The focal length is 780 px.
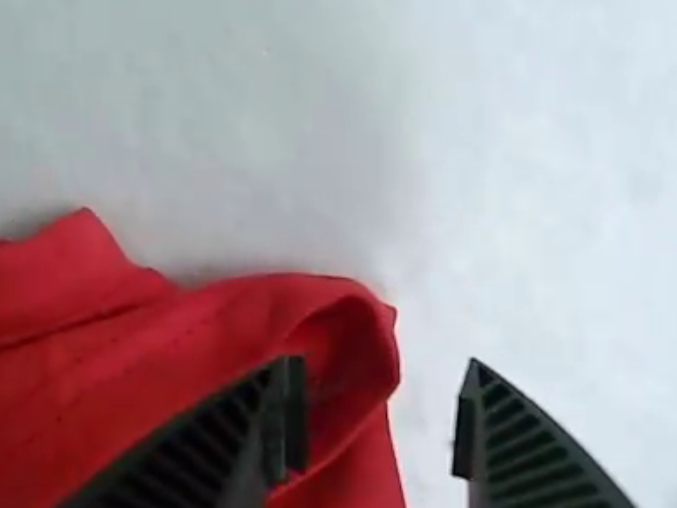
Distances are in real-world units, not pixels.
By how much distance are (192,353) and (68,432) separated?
2.5 cm

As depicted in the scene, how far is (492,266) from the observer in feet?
0.480

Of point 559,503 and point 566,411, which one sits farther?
point 566,411

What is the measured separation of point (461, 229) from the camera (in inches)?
5.69

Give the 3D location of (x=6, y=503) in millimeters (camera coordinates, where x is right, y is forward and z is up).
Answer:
(-58, 138, -44)

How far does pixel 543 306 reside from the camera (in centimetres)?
14.8

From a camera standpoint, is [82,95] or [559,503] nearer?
[559,503]

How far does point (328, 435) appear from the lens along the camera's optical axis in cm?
14.3

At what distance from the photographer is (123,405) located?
140 millimetres

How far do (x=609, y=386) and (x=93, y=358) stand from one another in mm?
98

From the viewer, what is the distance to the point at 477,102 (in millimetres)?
138

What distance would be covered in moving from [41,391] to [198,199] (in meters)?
0.043

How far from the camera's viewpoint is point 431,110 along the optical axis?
139 millimetres

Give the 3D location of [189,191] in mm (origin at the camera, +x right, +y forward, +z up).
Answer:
(-27, 143, 11)

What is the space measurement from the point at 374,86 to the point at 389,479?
0.239 ft

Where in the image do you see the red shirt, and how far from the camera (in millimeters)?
[39,379], 138 millimeters

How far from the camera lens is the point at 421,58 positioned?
136 mm
